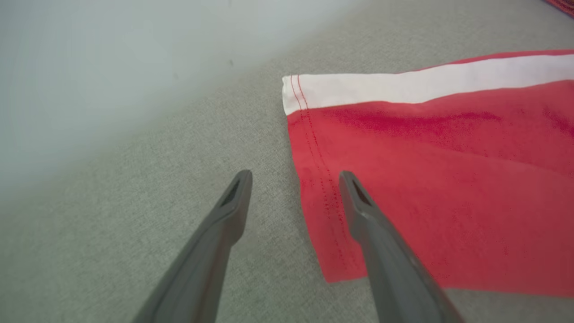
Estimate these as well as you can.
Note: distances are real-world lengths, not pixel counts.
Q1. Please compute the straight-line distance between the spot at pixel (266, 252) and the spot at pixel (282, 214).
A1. roughly 1.0 inches

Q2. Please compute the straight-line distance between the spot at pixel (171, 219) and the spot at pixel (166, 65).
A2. roughly 9.6 inches

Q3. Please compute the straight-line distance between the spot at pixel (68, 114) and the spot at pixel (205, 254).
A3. roughly 13.6 inches

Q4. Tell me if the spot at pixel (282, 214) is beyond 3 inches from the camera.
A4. yes

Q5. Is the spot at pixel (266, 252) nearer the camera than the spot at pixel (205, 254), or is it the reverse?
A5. the spot at pixel (205, 254)

